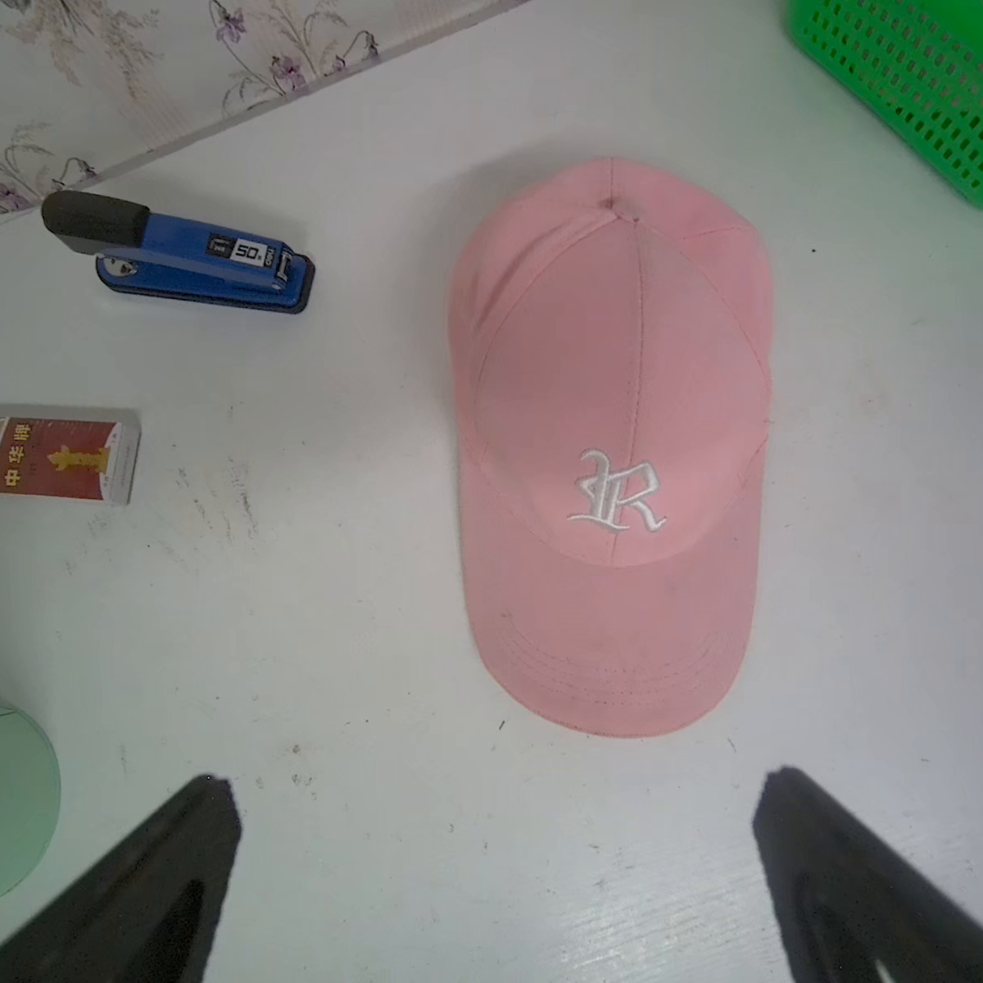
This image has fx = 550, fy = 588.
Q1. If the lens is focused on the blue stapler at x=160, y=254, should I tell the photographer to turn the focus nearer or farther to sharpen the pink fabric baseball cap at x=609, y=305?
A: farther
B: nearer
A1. B: nearer

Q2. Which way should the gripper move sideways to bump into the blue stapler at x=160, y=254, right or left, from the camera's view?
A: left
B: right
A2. A: left

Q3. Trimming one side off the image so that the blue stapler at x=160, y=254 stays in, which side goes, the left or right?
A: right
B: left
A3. A: right

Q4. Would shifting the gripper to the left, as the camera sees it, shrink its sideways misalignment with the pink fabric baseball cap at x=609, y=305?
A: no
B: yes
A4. A: no

